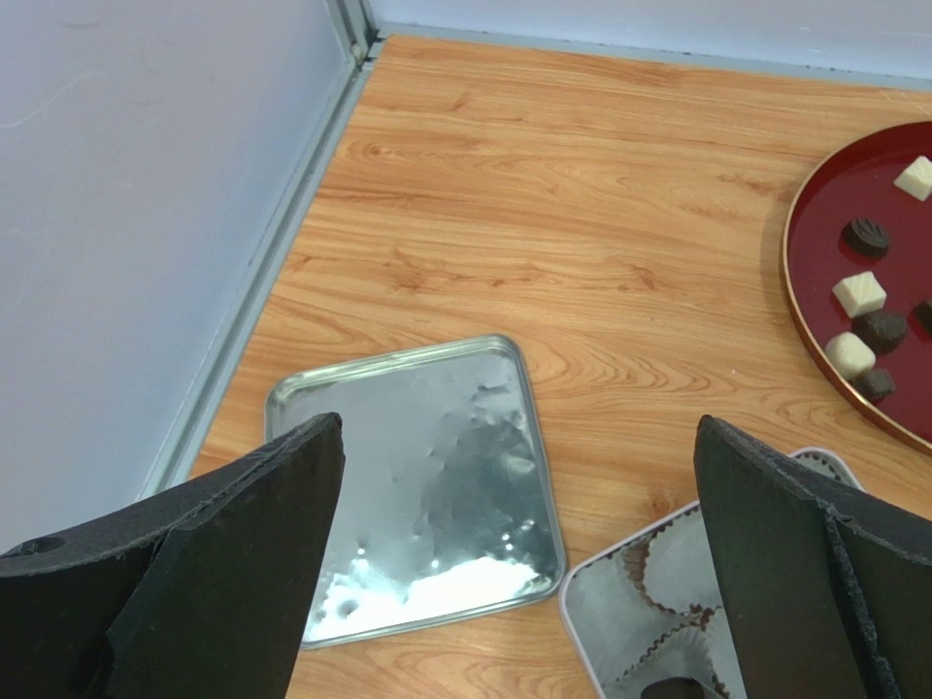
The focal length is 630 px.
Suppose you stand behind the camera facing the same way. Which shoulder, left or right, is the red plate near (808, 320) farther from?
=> Left
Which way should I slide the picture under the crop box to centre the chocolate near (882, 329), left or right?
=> Left
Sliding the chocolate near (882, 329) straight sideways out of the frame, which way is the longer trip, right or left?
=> Left
